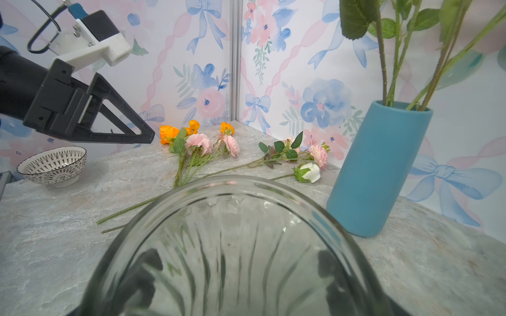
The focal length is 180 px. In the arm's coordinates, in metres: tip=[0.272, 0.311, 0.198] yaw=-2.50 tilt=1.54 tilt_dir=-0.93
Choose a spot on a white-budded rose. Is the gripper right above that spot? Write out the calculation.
White-budded rose: at (308, 171)
Going straight down, the gripper lands: below the image
Gap right in the image ~ 0.179 m
Gap up in the image ~ 0.308 m
Image right, in the arm's axes = (cos(yaw), sin(yaw)) = (cos(-2.50), sin(-2.50)) = (-0.801, -0.598)
Image up, in the arm's axes = (-sin(yaw), cos(yaw)) = (0.598, -0.801)
Move = gap right * image right + gap up * image up = 0.179 * (-0.801, -0.598) + 0.308 * (0.598, -0.801) = (0.041, -0.354) m
New position = tip + move = (0.272, 0.311) + (0.041, -0.354) = (0.313, -0.043) m
Length of the move = sqrt(0.041**2 + (-0.354)**2) = 0.356 m
Lined up (within 0.02 m)? 0.356 >= 0.02, so no
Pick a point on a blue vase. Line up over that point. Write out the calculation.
Blue vase: at (385, 146)
Going straight down, the gripper lands: below the image
Gap right in the image ~ 0.216 m
Gap up in the image ~ 0.173 m
Image right, in the arm's axes = (cos(yaw), sin(yaw)) = (cos(-2.50), sin(-2.50)) = (-0.801, -0.598)
Image up, in the arm's axes = (-sin(yaw), cos(yaw)) = (0.598, -0.801)
Move = gap right * image right + gap up * image up = 0.216 * (-0.801, -0.598) + 0.173 * (0.598, -0.801) = (-0.070, -0.268) m
New position = tip + move = (0.272, 0.311) + (-0.070, -0.268) = (0.202, 0.043) m
Length of the move = sqrt((-0.070)**2 + (-0.268)**2) = 0.277 m
Lined up to begin with (within 0.02 m)? 0.277 >= 0.02, so no
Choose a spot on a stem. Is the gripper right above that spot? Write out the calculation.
Stem: at (106, 218)
Going straight down, the gripper lands: below the image
Gap right in the image ~ -0.245 m
Gap up in the image ~ 0.190 m
Image right, in the arm's axes = (cos(yaw), sin(yaw)) = (cos(-2.50), sin(-2.50)) = (-0.801, -0.598)
Image up, in the arm's axes = (-sin(yaw), cos(yaw)) = (0.598, -0.801)
Move = gap right * image right + gap up * image up = -0.245 * (-0.801, -0.598) + 0.190 * (0.598, -0.801) = (0.310, -0.006) m
New position = tip + move = (0.272, 0.311) + (0.310, -0.006) = (0.582, 0.305) m
Length of the move = sqrt(0.310**2 + (-0.006)**2) = 0.310 m
Lined up (within 0.02 m)? 0.310 >= 0.02, so no
